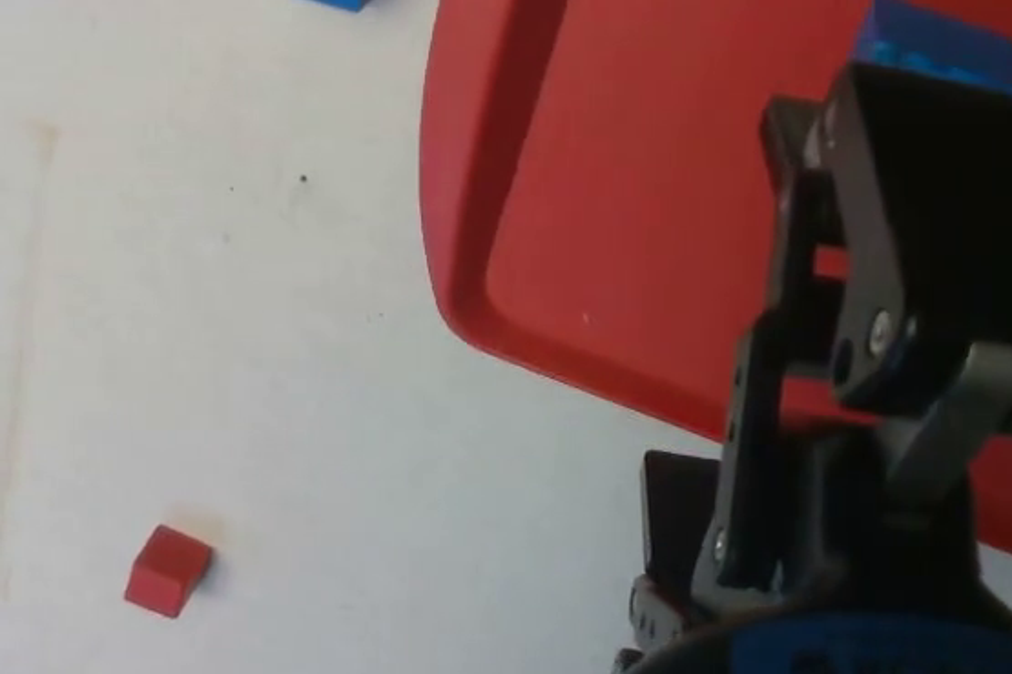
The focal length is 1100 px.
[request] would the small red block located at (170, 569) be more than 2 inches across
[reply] Nope.
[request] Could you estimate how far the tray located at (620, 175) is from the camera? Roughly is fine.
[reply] 16 inches.
